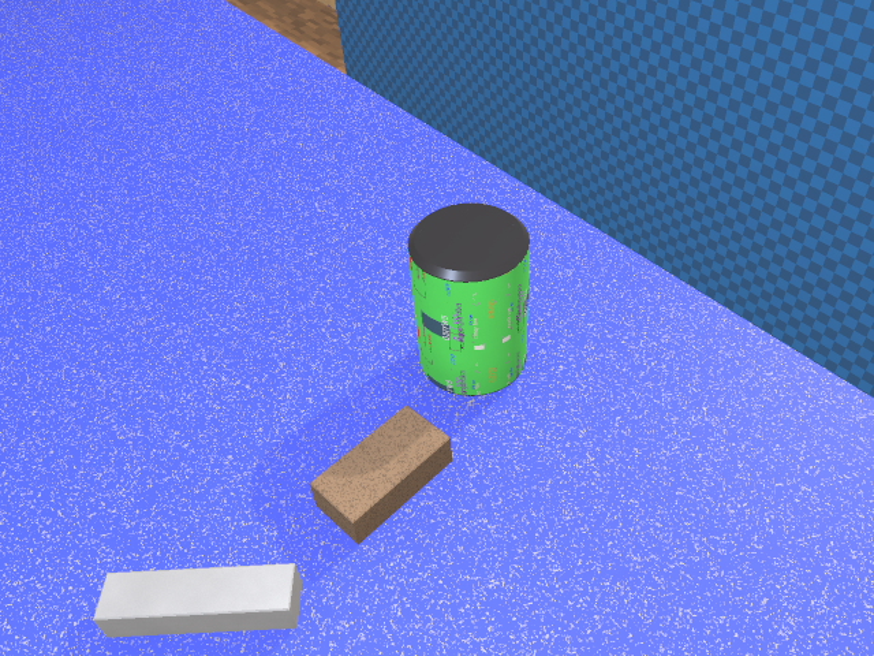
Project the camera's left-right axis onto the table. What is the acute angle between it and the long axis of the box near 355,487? 45 deg
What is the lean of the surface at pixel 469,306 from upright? 0 deg
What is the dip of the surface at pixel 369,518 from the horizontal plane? 89 deg
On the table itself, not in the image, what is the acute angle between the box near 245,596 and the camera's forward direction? 88 deg
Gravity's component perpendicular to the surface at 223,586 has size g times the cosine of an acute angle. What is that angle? 0 deg
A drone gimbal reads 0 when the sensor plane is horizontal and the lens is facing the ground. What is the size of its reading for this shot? 45 deg
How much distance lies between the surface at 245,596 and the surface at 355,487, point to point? 83 mm
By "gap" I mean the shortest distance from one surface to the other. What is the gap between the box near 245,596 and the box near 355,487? 36 mm
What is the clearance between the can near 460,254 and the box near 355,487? 36 mm
